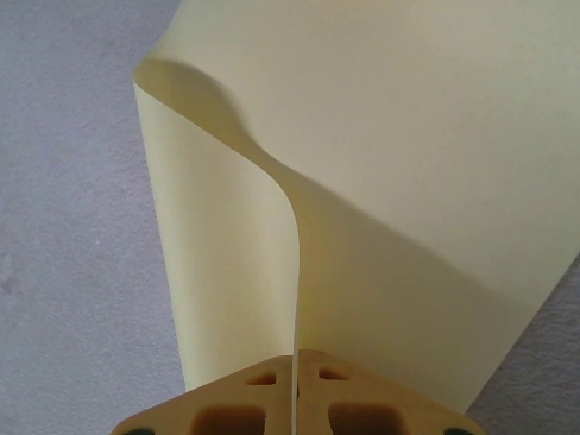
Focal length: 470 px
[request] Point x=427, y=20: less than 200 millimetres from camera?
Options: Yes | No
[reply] Yes
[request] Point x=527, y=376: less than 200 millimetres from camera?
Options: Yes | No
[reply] Yes
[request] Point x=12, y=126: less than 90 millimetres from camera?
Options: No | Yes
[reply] No
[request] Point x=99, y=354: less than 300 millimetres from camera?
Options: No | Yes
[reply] Yes
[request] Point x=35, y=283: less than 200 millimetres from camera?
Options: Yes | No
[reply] Yes
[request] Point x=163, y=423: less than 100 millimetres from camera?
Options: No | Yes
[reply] Yes
